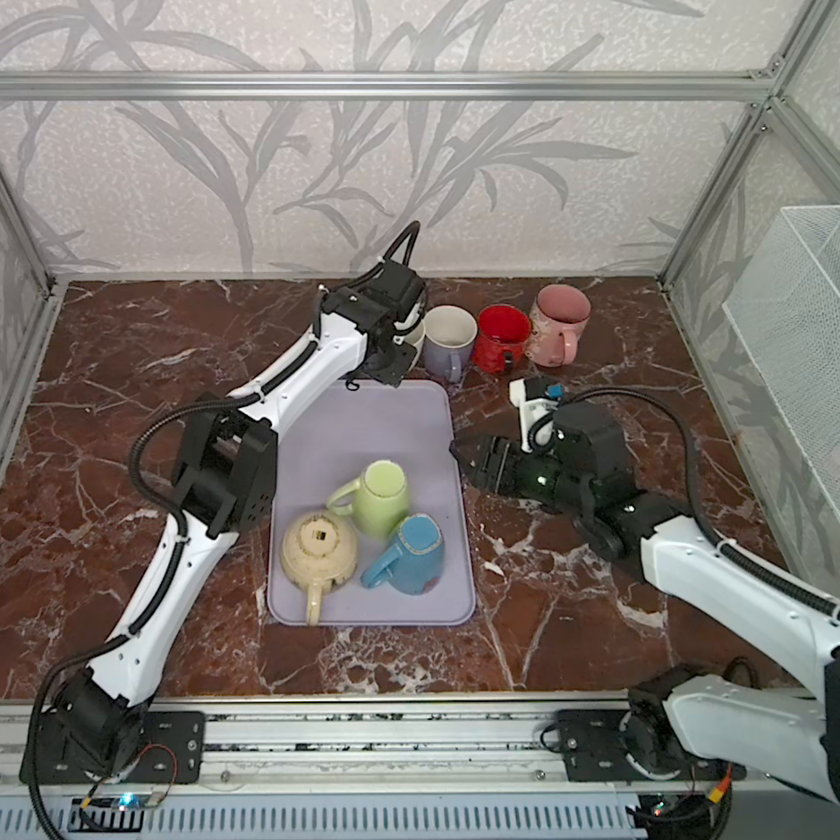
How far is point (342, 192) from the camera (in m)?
1.15
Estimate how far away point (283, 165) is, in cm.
110.3
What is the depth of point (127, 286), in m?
1.26
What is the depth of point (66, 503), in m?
0.96
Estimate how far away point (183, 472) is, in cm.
66.8
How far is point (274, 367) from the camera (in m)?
0.70
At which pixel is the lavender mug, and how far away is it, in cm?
(447, 341), 110.3 cm
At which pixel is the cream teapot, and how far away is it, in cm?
(319, 553), 81.2 cm
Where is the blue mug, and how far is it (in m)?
(416, 562), 0.802 m
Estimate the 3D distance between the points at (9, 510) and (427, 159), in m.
0.84
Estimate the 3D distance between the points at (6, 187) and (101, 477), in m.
0.51
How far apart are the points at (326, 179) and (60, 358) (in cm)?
55.2
